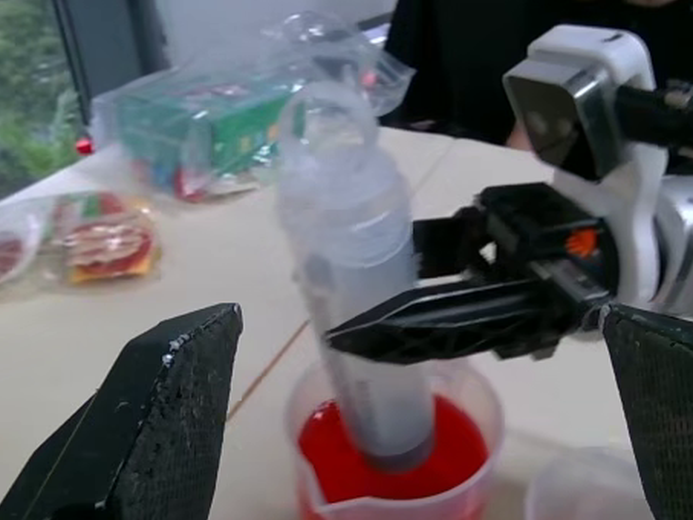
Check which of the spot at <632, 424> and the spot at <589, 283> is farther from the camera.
The spot at <589, 283>.
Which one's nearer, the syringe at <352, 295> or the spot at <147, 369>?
The spot at <147, 369>.
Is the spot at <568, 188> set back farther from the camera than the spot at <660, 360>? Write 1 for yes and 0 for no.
1
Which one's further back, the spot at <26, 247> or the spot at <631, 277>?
The spot at <26, 247>.
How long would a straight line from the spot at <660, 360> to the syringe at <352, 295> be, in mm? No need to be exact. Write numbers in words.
One hundred twenty millimetres.
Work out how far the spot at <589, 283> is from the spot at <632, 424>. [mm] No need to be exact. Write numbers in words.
One hundred eleven millimetres.
